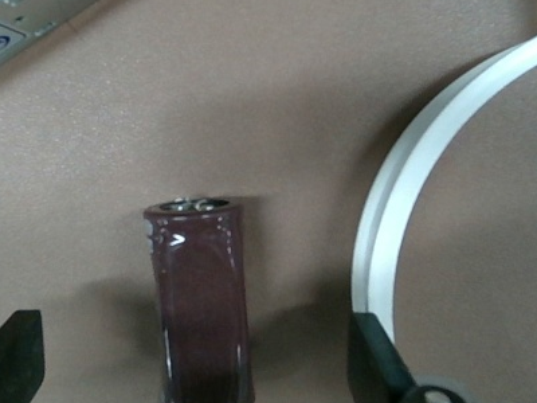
If this photo were rotated a quarter turn counterclockwise, would the white curved bracket at pixel [415, 155] end up above or below the dark brown capacitor at pixel [200, 320]?
[1] below
[2] above

[2] above

If paint floods the photo upward from the bottom, does the dark brown capacitor at pixel [200, 320] stay clear of it longer than the white curved bracket at pixel [415, 155]?
[1] yes
[2] no

[2] no

